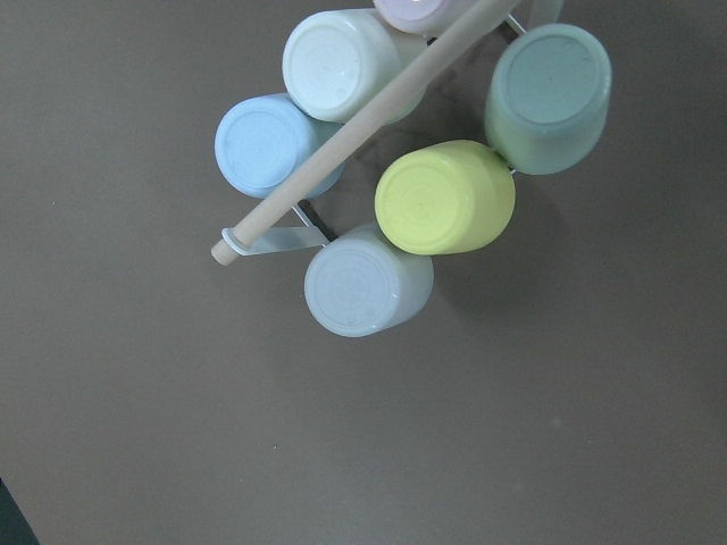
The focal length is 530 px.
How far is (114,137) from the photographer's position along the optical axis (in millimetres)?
501

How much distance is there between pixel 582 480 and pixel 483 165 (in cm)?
28.8

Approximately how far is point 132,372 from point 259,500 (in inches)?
6.93

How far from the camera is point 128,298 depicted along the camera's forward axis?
51.5cm

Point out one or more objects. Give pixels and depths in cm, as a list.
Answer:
- green cup (548, 97): 26.2 cm

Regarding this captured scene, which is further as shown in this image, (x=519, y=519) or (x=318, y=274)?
(x=519, y=519)

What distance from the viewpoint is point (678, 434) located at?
412mm

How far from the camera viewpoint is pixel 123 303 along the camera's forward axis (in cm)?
51.7

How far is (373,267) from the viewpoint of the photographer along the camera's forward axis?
0.293 meters

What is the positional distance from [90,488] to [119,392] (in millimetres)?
115

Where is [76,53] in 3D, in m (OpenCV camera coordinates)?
(-0.274, -0.212, 0.502)

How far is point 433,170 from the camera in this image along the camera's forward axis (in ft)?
0.918

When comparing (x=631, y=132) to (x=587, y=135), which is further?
(x=631, y=132)

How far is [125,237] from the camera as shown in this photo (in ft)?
1.671

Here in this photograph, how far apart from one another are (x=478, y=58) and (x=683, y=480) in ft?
1.218

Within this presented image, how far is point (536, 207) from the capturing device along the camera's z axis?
42.0cm

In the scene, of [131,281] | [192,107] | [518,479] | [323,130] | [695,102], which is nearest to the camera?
[323,130]

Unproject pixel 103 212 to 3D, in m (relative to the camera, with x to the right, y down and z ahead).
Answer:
(-0.252, -0.061, 0.512)
